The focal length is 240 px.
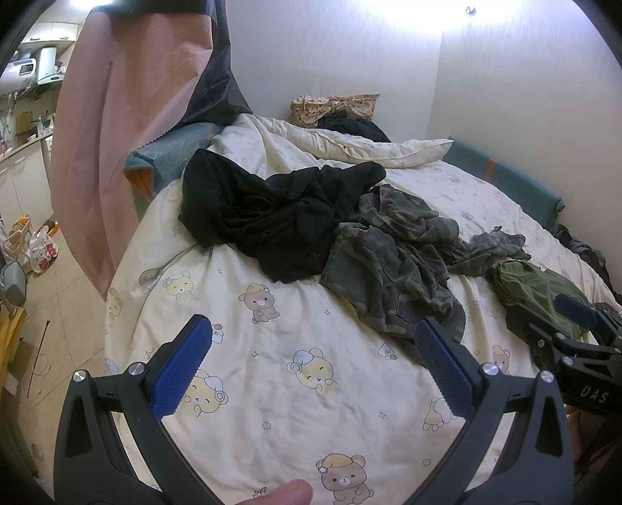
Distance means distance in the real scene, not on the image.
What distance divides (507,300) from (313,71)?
61.36 inches

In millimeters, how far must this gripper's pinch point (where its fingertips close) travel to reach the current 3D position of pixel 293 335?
206

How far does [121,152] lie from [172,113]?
0.605ft

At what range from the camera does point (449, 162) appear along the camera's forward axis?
4.210 ft

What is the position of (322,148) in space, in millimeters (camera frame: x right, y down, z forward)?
(48, -469, 1035)

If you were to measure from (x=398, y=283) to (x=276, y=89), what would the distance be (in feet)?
4.628

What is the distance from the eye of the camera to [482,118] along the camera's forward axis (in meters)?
1.055

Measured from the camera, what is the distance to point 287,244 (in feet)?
1.318

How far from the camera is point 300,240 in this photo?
397mm

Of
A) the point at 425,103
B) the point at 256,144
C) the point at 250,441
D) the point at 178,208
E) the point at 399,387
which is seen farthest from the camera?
the point at 425,103

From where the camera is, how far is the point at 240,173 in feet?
1.591

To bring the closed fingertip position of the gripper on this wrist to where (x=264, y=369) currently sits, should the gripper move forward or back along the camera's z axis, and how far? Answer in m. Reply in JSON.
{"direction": "forward", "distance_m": 0.138}

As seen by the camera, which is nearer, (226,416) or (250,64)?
(226,416)

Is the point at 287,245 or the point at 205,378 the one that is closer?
the point at 205,378

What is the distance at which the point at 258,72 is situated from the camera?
114.5 centimetres

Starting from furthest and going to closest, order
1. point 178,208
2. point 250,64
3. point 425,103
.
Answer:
point 425,103
point 250,64
point 178,208

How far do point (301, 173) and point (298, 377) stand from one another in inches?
17.05

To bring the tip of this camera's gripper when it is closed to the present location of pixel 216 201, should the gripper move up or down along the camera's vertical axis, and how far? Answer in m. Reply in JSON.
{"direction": "up", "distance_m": 0.123}

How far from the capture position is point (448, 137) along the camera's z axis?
1.360m

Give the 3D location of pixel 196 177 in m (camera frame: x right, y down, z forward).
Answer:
(-0.221, -0.139, 0.406)

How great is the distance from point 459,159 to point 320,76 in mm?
1030

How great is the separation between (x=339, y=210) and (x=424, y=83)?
1.660 metres

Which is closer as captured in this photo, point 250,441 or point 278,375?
point 250,441

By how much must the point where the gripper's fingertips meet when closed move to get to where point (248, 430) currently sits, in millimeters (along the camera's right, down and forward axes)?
(-70, 163, 70)

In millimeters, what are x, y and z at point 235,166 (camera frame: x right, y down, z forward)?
(-170, -186, 490)

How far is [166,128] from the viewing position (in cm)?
39.9

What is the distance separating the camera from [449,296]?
0.346 meters
